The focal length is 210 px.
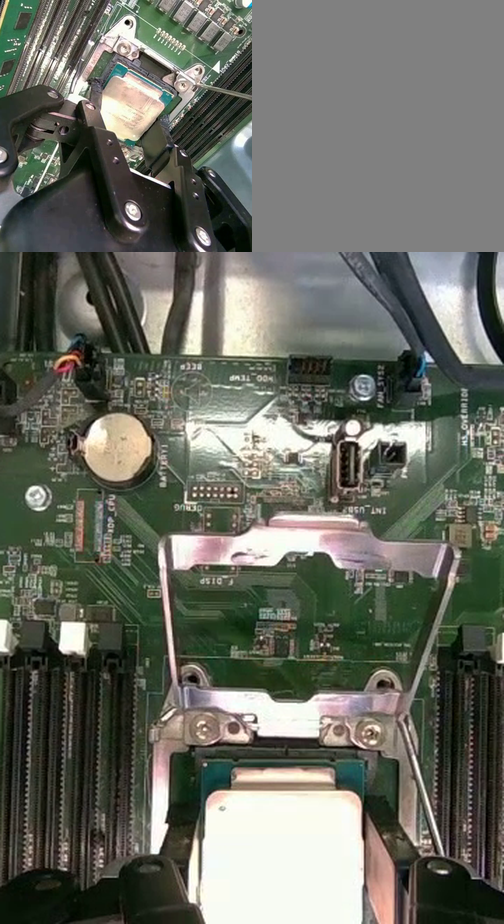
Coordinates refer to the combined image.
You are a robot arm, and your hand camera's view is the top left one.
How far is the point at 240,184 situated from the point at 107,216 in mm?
127

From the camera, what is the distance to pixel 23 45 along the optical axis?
0.399 feet

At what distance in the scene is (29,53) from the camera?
0.416 ft

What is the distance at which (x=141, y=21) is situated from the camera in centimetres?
12.4

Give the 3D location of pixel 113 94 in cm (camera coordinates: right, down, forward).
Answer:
(-0.8, -2.1, 13.8)

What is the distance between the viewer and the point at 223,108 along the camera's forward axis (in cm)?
16.0

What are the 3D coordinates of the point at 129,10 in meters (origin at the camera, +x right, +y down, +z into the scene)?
(0.002, -0.067, 0.121)

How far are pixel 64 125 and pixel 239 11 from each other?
120mm

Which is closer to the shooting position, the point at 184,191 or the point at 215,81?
the point at 184,191

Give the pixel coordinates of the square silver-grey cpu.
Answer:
(132, 103)

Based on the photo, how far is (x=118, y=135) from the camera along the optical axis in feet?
0.51

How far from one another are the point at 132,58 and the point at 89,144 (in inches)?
2.89

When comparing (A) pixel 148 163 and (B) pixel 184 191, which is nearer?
(B) pixel 184 191

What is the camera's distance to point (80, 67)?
0.14 metres

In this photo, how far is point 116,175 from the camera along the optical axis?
0.07 m

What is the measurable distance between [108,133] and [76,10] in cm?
7.8

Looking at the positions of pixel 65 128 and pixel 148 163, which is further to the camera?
pixel 148 163

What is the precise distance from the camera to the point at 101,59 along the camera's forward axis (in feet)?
0.44
